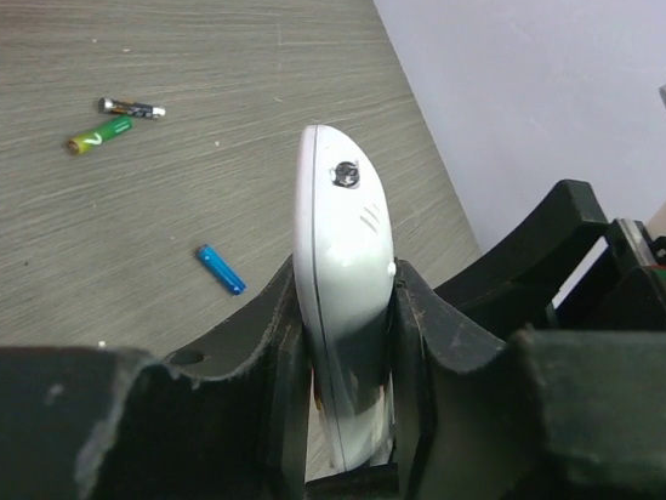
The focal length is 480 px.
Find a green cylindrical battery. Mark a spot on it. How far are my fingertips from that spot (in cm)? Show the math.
Where the fingertips would meet: at (350, 269), depth ≈ 14.9 cm
Green cylindrical battery: at (84, 142), depth ≈ 28.6 cm
Forward = object depth - fingertip depth = 28.6 - 14.9 = 13.7 cm
Right of the fingertips ≈ -16.4 cm
Down from the fingertips ≈ -6.0 cm
Straight-line distance = √(forward² + right² + down²) = √(13.7² + (-16.4)² + (-6.0)²) = 22.2 cm
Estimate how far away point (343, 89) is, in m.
0.544
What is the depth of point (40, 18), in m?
0.298
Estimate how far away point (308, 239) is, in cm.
8.9
